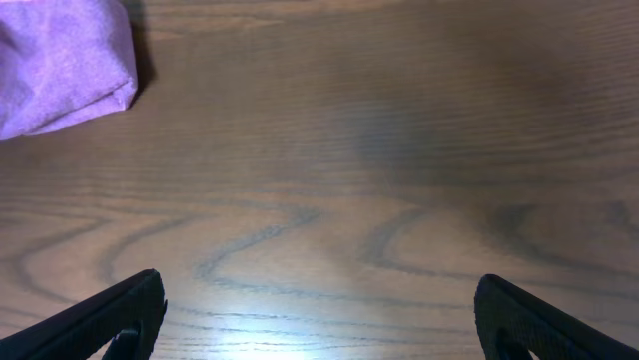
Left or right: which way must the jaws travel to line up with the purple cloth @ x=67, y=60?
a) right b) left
b)
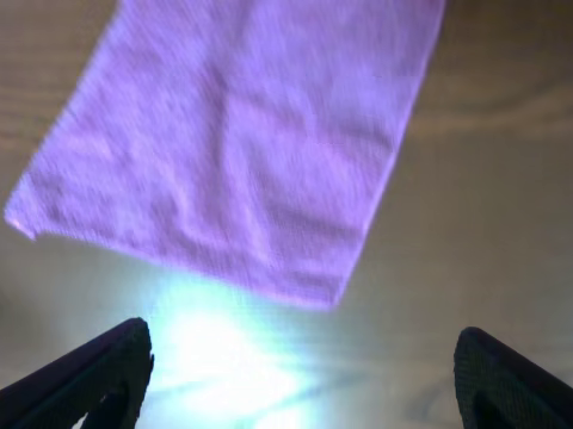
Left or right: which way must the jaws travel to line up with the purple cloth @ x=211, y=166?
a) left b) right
a)
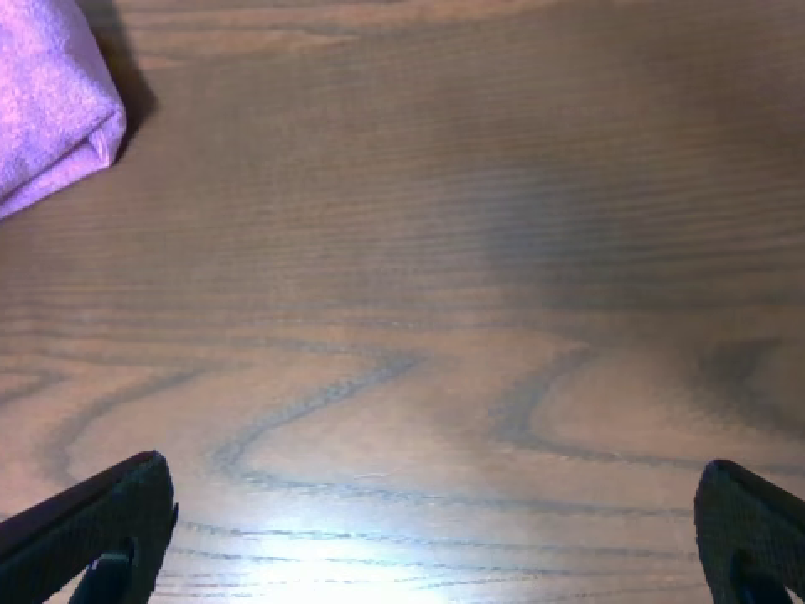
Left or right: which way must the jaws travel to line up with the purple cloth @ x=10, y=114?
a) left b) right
a)
